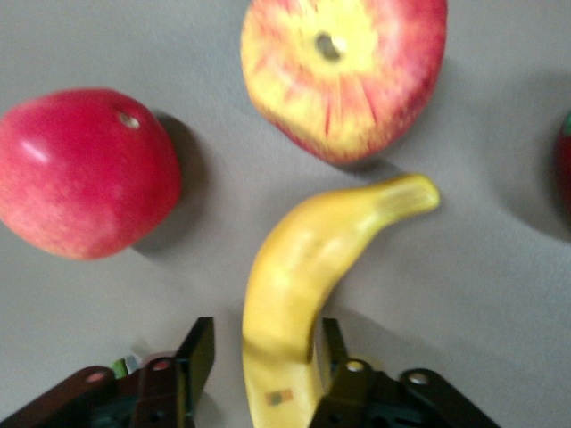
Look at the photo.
- the apple near [90, 169] lateral side vs the fingertips: left
- wrist frame vert delta from the tool axis to the apple near [90, 169] (millimeters; positive means up): 83
- claw tip to the banana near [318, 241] distance (millimeters): 61
